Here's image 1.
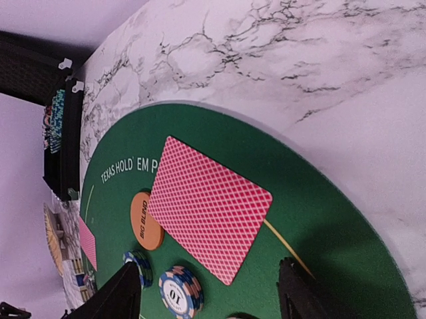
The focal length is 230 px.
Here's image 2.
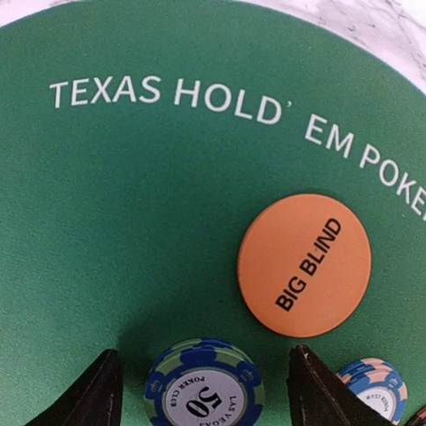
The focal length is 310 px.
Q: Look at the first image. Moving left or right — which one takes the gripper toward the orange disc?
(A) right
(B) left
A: B
